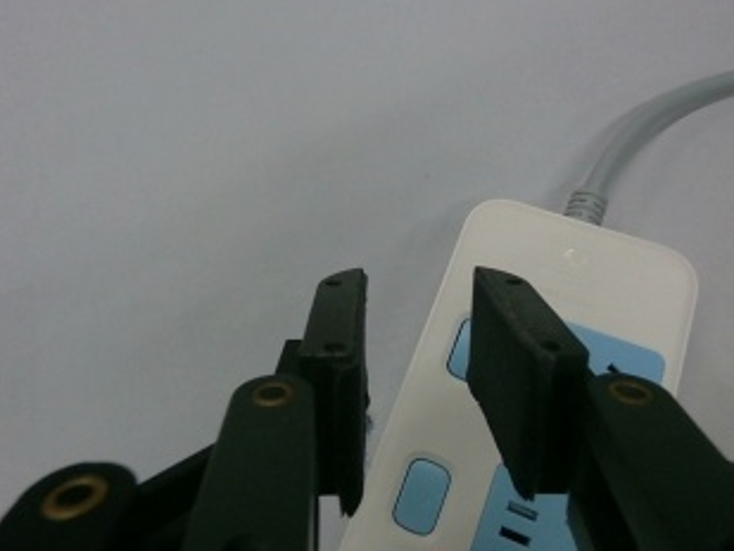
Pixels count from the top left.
Query: Would you say the point at (307, 371) or the power strip at (573, 286) is farther from the camera? Use a full sentence.
Result: In terms of distance to the camera, between the point at (307, 371) and the power strip at (573, 286) the larger belongs to the power strip at (573, 286).
Query: please estimate depth for the point at (628, 343)
Use a full sentence.
Result: In this image, the depth of the point at (628, 343) is roughly 14.3 centimetres.
Query: Say whether the point at (298, 103) is located less than 50 centimetres from the camera that shot this. Write 1 for yes and 0 for no.
Result: 1
Query: In this image, which is closer: the point at (519, 39) or the point at (614, 340)? Use a full sentence.
Result: The point at (519, 39) and the point at (614, 340) differ in depth, and the closer of them is the point at (614, 340).
